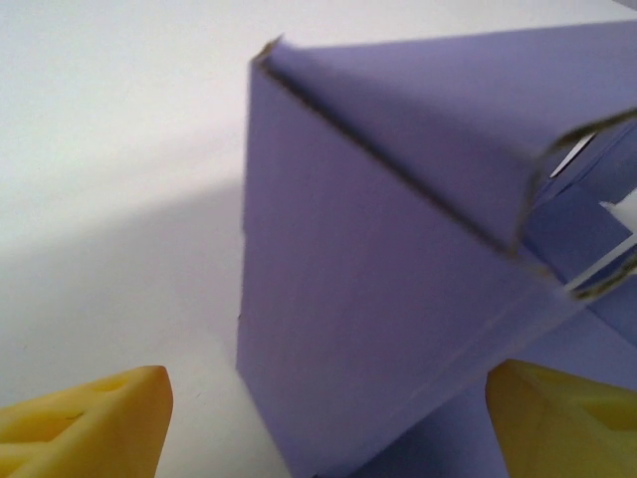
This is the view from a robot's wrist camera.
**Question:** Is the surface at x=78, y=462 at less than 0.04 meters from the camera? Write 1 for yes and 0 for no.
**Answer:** 0

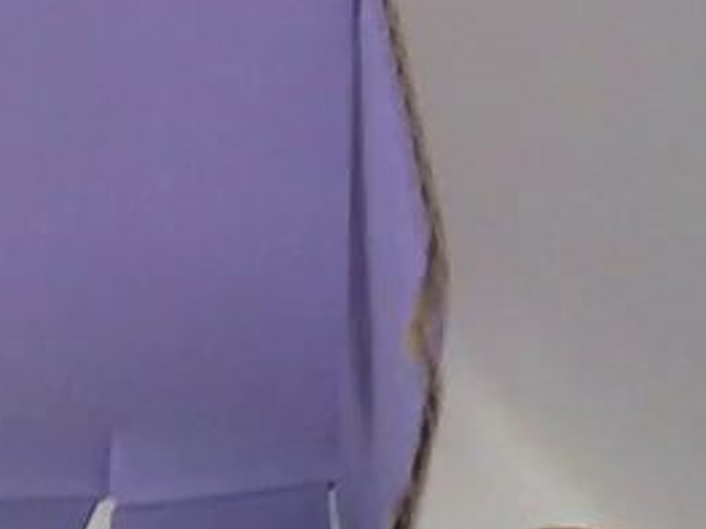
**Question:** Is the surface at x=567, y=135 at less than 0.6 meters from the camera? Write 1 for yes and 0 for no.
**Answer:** 1

